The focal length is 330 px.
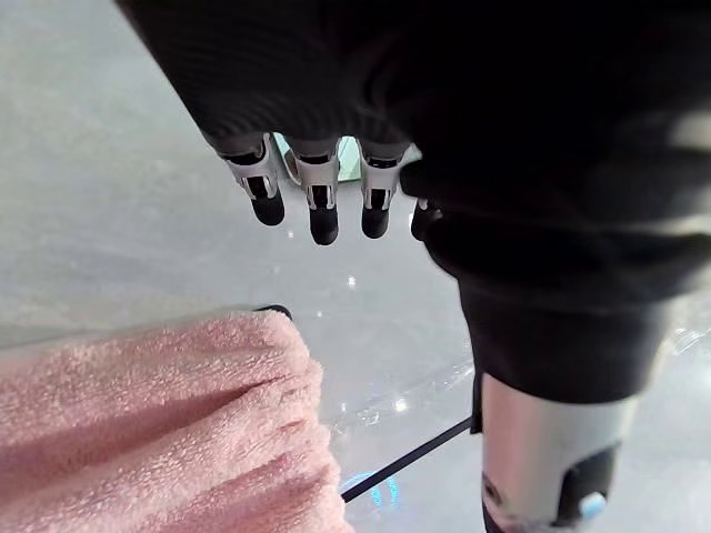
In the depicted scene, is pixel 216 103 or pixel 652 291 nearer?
pixel 652 291

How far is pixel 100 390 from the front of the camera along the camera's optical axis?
0.148 m

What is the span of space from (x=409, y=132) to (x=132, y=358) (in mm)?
162

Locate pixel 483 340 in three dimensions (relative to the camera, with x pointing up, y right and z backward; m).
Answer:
(-0.011, 0.022, -0.060)

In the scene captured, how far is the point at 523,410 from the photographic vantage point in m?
0.061

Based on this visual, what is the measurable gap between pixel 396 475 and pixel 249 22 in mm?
219

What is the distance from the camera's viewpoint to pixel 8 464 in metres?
0.130

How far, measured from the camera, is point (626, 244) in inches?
1.88

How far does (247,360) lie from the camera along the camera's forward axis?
0.175 m

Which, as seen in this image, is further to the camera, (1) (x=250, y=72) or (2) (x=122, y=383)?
(2) (x=122, y=383)

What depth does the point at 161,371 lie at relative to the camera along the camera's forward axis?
0.159 meters

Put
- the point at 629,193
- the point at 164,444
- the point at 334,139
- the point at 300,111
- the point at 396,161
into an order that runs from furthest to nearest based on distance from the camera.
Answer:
the point at 164,444 → the point at 396,161 → the point at 334,139 → the point at 300,111 → the point at 629,193

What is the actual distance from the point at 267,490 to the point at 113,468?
67 mm

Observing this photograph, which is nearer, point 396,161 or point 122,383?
point 396,161

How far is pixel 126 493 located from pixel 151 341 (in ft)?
0.208

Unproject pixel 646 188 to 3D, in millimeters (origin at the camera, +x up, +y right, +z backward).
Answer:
(12, 38, -45)

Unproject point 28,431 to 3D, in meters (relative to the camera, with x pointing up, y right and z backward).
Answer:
(-0.063, -0.137, -0.135)

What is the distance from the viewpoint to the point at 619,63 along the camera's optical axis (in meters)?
0.040

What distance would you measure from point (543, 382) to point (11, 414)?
0.634 feet

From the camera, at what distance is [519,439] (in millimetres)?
64

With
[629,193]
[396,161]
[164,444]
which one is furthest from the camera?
[164,444]

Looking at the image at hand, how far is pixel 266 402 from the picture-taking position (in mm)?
171

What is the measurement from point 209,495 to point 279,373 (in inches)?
2.36
